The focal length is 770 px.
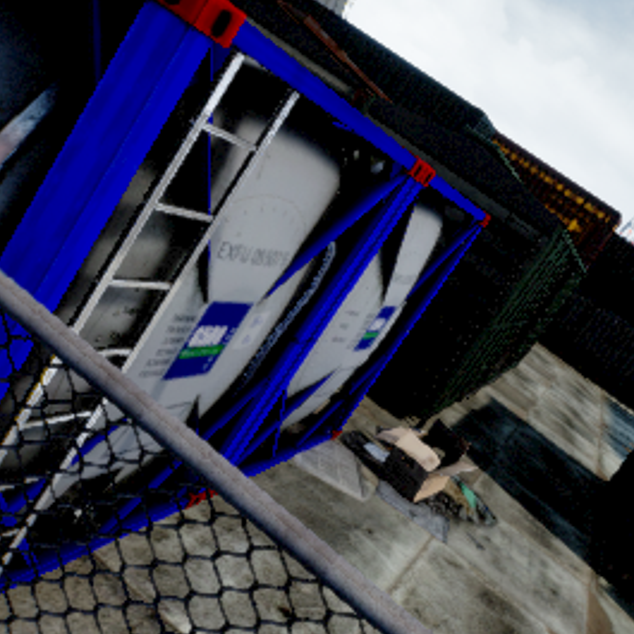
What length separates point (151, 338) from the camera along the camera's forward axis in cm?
366

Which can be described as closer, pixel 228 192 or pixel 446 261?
pixel 228 192

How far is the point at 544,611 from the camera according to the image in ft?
25.3

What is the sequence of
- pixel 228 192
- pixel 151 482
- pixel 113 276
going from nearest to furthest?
pixel 113 276, pixel 228 192, pixel 151 482

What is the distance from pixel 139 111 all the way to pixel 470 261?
818 centimetres

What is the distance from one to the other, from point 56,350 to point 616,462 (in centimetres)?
1868

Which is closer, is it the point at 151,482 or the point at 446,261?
the point at 151,482

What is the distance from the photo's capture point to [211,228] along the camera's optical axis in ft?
11.1

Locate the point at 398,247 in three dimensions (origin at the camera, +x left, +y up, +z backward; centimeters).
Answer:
(-67, 54, -604)

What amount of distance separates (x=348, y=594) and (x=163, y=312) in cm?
229

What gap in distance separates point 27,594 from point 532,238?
25.4ft

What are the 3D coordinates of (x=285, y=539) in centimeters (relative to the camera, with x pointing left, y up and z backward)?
(6, -46, -158)

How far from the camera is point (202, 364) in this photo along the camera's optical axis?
4285mm

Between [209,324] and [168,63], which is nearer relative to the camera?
[168,63]

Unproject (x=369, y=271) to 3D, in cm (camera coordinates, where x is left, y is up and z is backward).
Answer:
(-45, 35, -615)

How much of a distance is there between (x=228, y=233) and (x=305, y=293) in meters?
1.73

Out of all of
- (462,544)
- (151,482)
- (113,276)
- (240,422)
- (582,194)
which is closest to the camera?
(113,276)

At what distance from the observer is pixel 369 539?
6.94 metres

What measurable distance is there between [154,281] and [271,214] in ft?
2.95

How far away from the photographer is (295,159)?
4.00m

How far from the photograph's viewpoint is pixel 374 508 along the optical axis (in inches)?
299

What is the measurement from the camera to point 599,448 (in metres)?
18.6

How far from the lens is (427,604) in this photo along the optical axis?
6.46 meters
